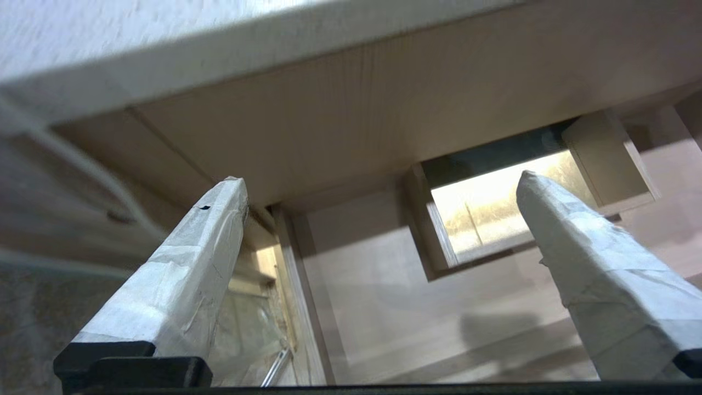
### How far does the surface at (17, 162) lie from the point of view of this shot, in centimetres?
22.7 centimetres

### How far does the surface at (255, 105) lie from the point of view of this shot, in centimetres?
26.6 centimetres

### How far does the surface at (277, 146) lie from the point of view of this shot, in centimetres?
34.3 centimetres

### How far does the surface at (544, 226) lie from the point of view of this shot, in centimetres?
11.1 centimetres

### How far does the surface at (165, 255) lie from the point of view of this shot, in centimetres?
9.3 centimetres

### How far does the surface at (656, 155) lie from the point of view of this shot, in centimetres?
77.3 centimetres

